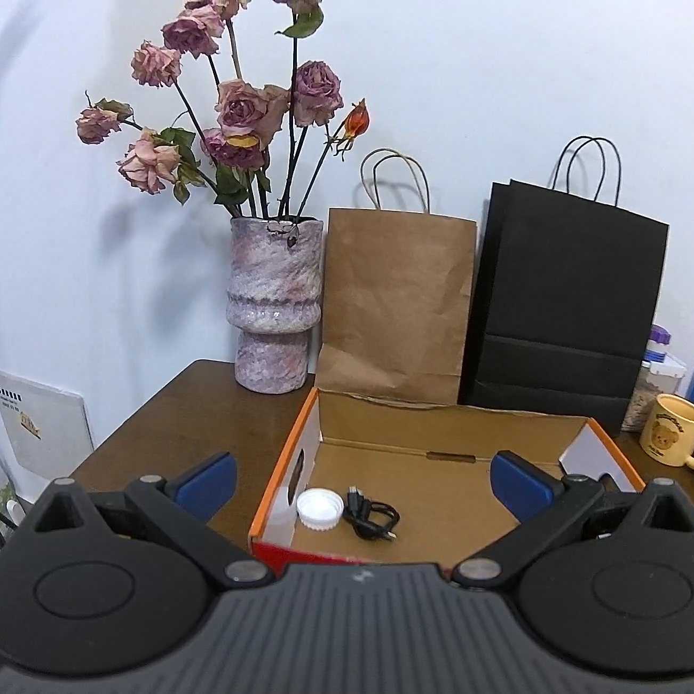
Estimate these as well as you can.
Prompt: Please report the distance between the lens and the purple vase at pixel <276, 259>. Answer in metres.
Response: 0.469m

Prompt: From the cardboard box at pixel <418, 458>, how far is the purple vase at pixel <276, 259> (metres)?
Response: 0.291m

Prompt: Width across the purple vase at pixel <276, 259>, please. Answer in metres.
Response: 0.125m

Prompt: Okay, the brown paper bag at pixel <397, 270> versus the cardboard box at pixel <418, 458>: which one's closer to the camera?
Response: The cardboard box

